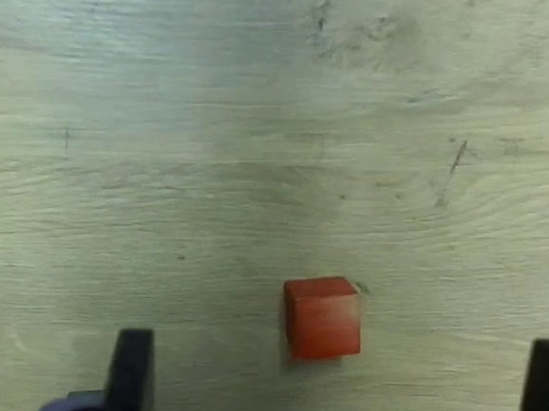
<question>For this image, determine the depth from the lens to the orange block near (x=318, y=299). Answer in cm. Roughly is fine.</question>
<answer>The camera is 43 centimetres from the orange block near (x=318, y=299).</answer>
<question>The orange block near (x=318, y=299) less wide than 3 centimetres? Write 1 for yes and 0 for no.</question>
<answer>0</answer>
